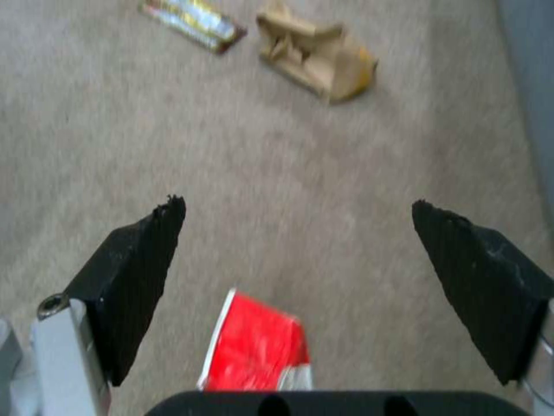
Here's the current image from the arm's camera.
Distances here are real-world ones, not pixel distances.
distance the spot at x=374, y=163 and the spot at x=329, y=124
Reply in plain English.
Somewhere around 7.7 cm.
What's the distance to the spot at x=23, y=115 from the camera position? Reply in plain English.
I'd estimate 39.7 cm.
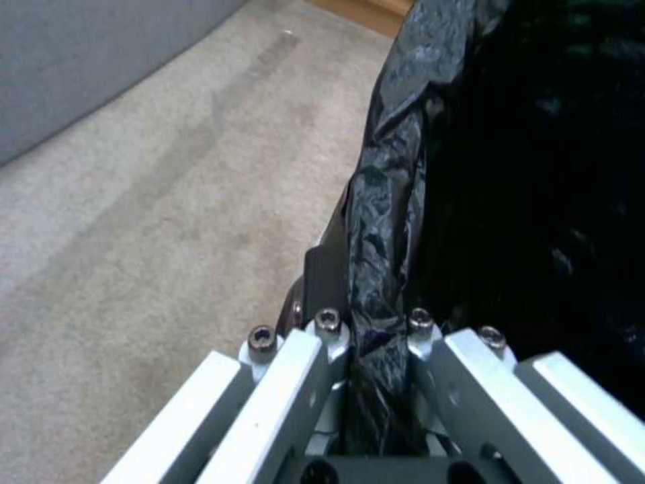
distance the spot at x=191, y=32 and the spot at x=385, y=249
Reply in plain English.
Somewhere around 72.2 cm.
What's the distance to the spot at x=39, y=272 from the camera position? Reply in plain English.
I'd estimate 36.7 cm.
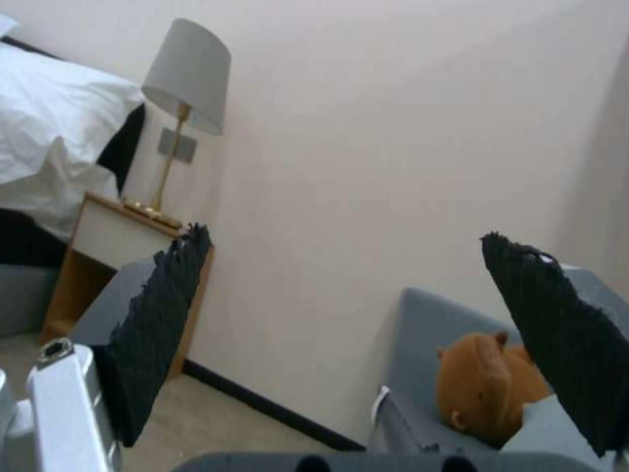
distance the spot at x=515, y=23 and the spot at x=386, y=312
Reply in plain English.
Somewhere around 115.1 cm.
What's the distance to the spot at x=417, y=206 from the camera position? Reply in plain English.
I'd estimate 144.3 cm.
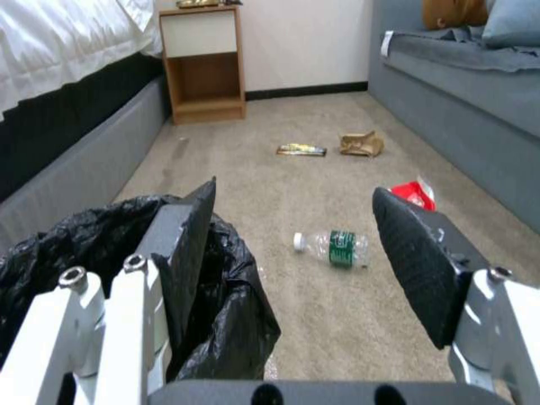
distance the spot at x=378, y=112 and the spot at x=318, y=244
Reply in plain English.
Somewhere around 107.2 cm.
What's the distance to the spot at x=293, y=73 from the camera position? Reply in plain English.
I'd estimate 181.5 cm.
